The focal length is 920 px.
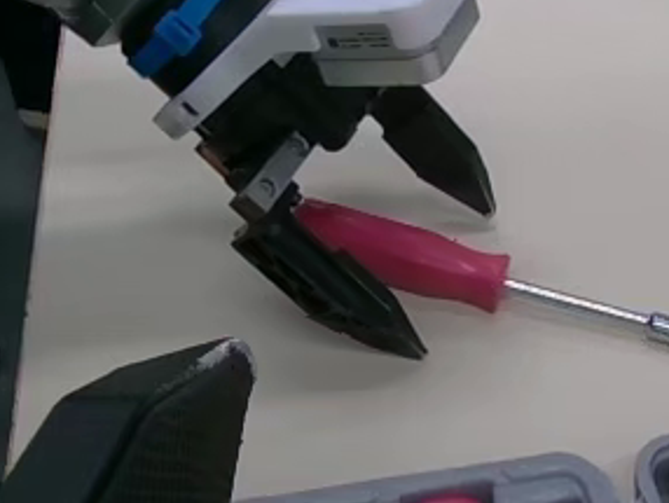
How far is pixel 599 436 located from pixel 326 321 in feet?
0.327

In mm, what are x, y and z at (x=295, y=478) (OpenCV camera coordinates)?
(-11, 71, 289)

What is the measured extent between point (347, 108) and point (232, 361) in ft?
0.674

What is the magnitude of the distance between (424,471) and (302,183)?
0.469ft

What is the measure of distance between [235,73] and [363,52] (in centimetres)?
4.3

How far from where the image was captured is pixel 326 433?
299 millimetres

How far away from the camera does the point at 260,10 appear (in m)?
0.274

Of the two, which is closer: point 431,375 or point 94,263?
point 431,375

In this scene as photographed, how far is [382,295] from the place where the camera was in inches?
11.94

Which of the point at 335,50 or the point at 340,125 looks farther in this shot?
the point at 340,125

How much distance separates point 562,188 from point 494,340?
3.38 inches

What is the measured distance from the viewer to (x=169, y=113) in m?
0.291

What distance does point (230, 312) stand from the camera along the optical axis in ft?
1.110

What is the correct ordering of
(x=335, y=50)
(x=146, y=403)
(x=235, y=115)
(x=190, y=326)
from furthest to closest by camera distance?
1. (x=190, y=326)
2. (x=235, y=115)
3. (x=335, y=50)
4. (x=146, y=403)

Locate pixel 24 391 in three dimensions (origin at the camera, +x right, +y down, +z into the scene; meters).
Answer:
(-0.101, 0.047, 0.324)

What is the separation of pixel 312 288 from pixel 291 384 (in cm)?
3.6

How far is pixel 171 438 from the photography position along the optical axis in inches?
3.17

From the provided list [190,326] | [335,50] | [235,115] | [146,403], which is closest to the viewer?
[146,403]

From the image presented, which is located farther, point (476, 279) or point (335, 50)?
point (476, 279)

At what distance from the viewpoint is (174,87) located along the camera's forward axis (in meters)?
0.296

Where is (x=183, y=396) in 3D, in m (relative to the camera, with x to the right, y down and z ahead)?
(-0.013, 0.013, 0.084)

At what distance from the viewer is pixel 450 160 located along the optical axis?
0.337 meters

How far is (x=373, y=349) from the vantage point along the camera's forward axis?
321mm
